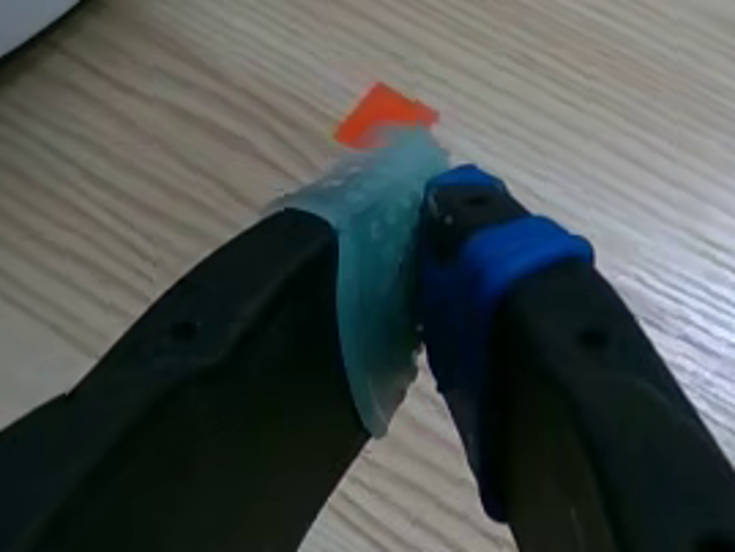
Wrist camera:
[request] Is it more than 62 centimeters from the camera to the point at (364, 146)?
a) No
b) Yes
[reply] a) No
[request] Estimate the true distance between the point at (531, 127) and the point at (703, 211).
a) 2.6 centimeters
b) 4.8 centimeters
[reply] b) 4.8 centimeters
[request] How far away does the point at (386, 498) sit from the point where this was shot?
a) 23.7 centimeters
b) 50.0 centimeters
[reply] a) 23.7 centimeters
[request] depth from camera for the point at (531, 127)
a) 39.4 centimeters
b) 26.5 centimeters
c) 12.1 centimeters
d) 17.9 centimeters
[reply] b) 26.5 centimeters
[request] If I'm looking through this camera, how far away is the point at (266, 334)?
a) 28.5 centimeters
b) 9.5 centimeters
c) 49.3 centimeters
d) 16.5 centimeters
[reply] b) 9.5 centimeters
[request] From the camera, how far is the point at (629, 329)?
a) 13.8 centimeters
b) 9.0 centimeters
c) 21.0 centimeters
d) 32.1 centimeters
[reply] b) 9.0 centimeters
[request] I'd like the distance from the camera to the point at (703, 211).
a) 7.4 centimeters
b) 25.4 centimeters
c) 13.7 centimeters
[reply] b) 25.4 centimeters
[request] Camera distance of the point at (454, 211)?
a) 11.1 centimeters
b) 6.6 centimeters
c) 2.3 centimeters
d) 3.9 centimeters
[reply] a) 11.1 centimeters
